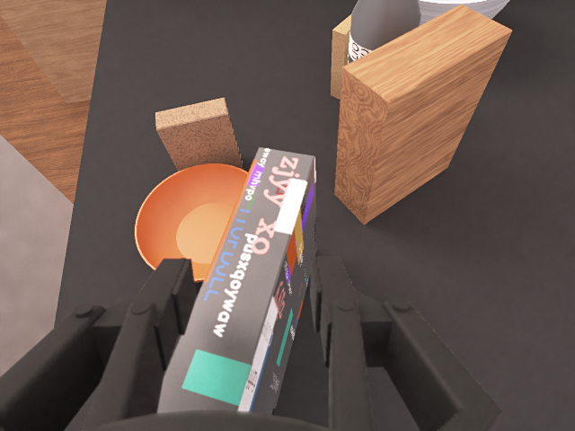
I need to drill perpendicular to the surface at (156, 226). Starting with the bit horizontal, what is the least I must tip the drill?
49°
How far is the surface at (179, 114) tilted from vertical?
90°
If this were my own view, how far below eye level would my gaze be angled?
58°
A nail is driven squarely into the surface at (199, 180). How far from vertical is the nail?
48°
